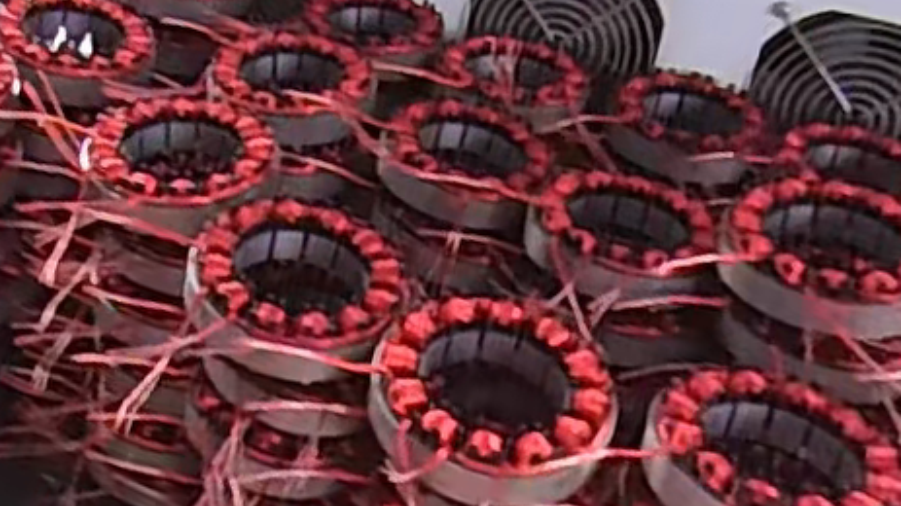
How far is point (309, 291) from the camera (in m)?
0.457
